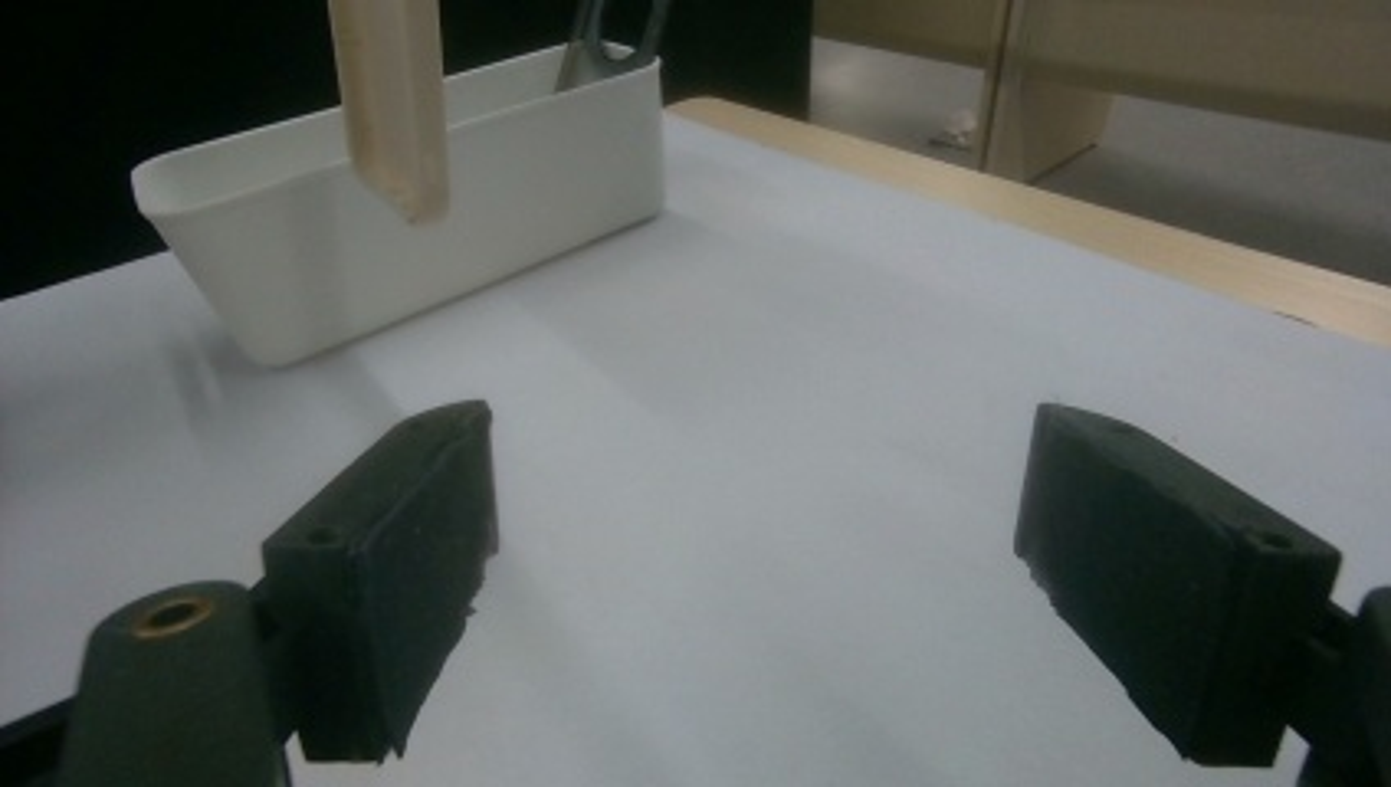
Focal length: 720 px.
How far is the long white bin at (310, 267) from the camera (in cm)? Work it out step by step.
Actual size ≈ 25.7 cm
Edges: (189, 269), (660, 139)
Size in the image = √((660 - 189)² + (269 - 139)²) = 489 px
Distance from the camera = focal length × actual size / size in the image = 720 × 25.7 / 489 = 37.8 cm
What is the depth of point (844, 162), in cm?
56.0
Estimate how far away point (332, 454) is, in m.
0.318
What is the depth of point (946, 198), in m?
0.500
